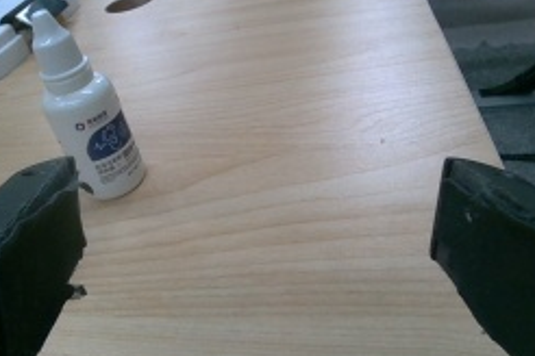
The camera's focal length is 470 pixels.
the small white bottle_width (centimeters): 2.8
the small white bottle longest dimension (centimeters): 8.3
